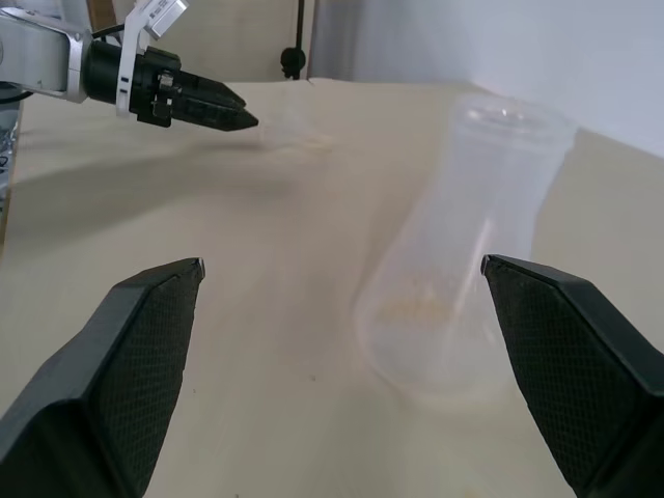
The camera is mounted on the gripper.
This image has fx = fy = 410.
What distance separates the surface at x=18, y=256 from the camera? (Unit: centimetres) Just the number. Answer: 25.1
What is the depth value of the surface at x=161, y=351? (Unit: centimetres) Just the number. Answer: 7.4
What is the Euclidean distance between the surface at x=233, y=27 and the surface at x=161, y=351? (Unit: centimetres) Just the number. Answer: 98.6
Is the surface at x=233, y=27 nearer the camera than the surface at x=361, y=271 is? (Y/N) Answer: N
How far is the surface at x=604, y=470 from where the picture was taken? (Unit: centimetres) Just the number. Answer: 6.1
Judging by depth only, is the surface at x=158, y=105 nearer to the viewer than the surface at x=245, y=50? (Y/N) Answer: Y
